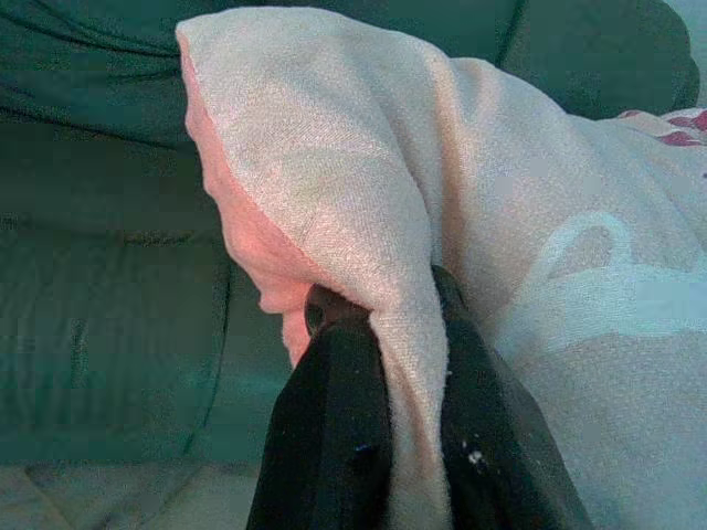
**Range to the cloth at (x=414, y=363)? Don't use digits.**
Six centimetres

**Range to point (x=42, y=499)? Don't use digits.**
Sixty-six centimetres

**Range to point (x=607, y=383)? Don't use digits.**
Eight centimetres

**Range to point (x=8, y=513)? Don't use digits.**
Sixty-three centimetres

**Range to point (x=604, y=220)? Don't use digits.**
Ten centimetres

